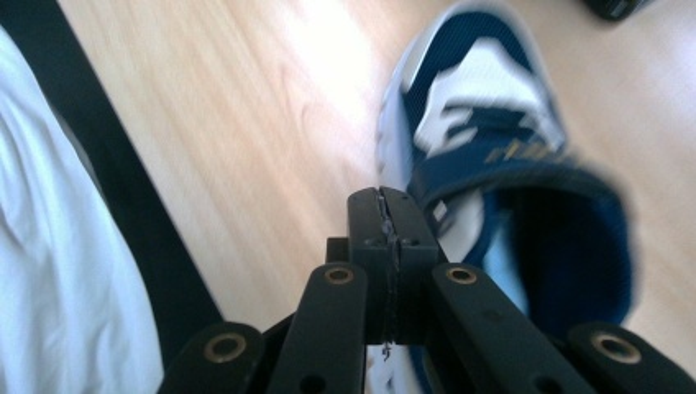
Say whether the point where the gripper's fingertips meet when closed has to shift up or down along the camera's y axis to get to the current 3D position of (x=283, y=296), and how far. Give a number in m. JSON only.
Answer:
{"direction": "down", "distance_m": 0.047}

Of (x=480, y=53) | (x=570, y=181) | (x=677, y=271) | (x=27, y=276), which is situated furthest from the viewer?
(x=27, y=276)

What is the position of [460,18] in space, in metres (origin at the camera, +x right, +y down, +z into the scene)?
(0.054, -0.085, 0.169)

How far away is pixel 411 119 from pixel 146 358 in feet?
0.834

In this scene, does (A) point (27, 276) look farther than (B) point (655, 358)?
Yes

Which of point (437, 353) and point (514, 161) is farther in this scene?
point (514, 161)

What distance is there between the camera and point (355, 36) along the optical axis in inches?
8.75

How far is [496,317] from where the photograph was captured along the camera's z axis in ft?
0.194

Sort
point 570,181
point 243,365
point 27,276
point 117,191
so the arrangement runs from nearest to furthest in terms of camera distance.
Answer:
1. point 243,365
2. point 570,181
3. point 27,276
4. point 117,191

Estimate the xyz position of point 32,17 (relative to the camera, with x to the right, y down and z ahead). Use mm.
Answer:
(-265, -152, 299)

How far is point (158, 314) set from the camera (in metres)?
0.268

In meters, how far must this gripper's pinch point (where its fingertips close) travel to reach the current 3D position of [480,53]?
0.106

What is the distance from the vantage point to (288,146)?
21.1 centimetres

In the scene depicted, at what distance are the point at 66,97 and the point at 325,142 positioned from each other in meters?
0.236

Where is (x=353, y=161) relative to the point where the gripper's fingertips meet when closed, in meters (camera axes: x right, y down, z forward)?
(-0.005, -0.029, 0.097)

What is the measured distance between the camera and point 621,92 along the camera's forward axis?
0.216 m

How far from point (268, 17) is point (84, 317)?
0.243m

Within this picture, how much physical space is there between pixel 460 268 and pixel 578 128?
18.7 centimetres

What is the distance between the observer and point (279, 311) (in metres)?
0.196

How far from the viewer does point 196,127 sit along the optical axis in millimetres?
213

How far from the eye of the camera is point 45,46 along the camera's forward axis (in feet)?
0.962

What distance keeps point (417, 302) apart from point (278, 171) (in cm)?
14.5

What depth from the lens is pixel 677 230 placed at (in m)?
0.202

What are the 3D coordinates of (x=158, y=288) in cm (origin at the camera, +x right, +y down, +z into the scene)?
(-14.4, 6.9, 27.1)

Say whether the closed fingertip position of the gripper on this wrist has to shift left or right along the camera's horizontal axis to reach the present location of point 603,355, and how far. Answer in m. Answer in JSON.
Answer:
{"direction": "right", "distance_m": 0.030}

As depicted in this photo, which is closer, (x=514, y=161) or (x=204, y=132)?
(x=514, y=161)

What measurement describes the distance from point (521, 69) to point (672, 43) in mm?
137
